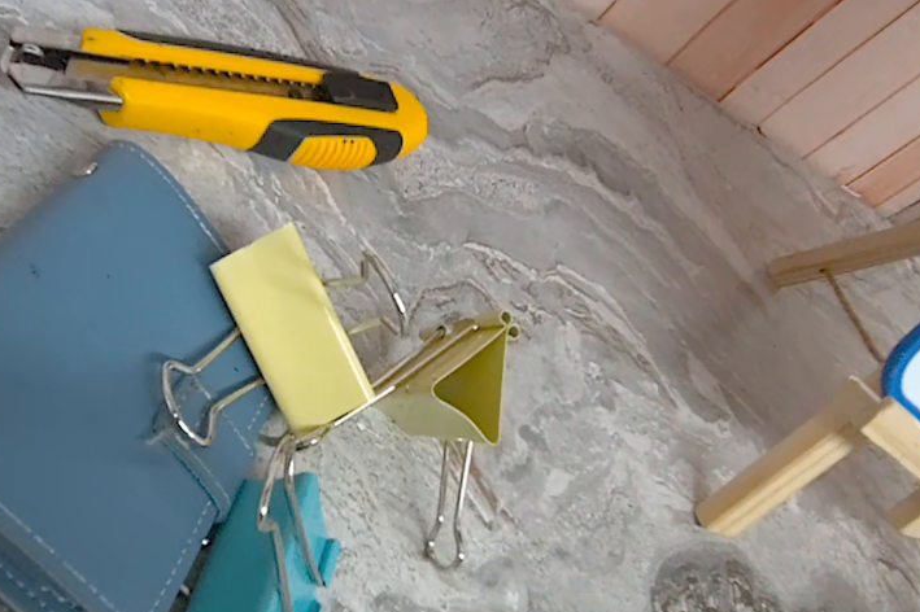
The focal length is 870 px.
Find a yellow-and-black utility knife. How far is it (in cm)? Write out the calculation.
Location: (252, 99)
Endpoints: (207, 140), (227, 45)
Span in the image = √((227 − 207)² + (140 − 45)²) = 97 px
Physical span ≈ 3.1 cm
Distance = focal length × physical span ÷ span in the image = 870 × 3.1 ÷ 97 = 27.8 cm
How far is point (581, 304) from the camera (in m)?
0.372
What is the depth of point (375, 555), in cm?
25.3
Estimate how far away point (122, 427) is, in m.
0.198
